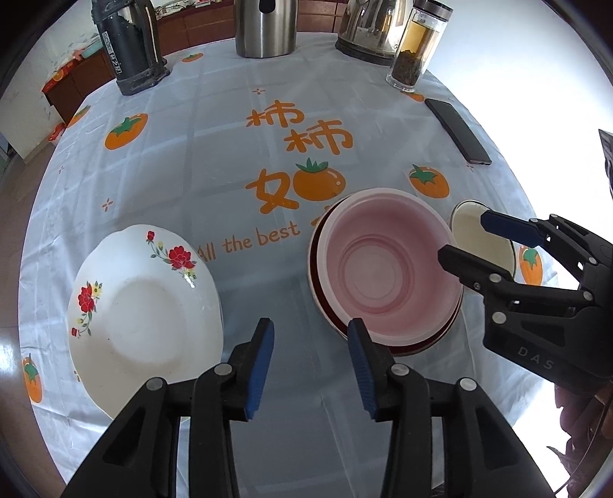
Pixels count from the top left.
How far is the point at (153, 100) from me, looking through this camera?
I'd say 282 mm.

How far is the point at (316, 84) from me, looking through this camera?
I'd say 308 mm.

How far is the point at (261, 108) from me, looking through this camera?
I'd say 277 mm.

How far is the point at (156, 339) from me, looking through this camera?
I'd say 168 mm.

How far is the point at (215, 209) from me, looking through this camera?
I'd say 225 mm.

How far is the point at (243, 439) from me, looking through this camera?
I'd say 163 mm.

